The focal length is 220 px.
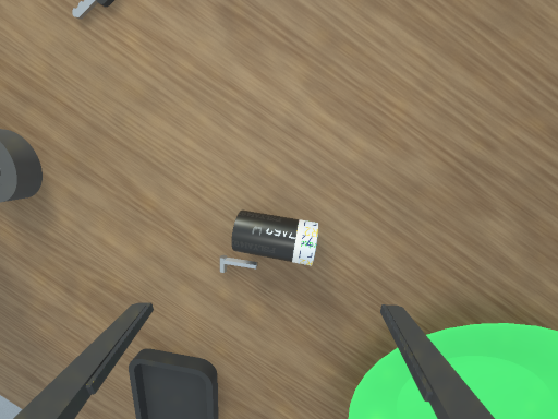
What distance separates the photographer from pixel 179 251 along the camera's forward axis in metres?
0.210

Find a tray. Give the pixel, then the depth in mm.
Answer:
[173,386], 253 mm

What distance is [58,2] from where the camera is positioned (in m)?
0.170

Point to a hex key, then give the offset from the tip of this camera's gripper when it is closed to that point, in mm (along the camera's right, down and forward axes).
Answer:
(235,262), offset (-32, 2, 94)

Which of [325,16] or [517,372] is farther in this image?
[517,372]

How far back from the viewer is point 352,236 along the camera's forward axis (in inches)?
7.15

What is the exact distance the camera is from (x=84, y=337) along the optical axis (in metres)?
0.259

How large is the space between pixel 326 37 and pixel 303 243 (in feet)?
0.462

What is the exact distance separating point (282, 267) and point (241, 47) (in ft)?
0.575

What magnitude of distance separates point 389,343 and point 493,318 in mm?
84

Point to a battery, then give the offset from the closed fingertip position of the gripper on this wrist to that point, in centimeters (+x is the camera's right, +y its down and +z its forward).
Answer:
(275, 237), offset (0.4, -2.5, 5.5)

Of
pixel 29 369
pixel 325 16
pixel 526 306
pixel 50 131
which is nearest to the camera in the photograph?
pixel 325 16

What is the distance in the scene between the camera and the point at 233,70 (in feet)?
0.536

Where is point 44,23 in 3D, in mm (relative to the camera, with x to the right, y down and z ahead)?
(-185, -147, 175)

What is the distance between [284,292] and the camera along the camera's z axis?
0.204 m

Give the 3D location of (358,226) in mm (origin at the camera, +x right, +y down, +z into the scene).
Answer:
(64, 14, 179)

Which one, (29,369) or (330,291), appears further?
(29,369)

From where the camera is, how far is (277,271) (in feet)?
0.656

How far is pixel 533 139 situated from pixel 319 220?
15.1 cm

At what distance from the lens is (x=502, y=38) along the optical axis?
0.137 meters
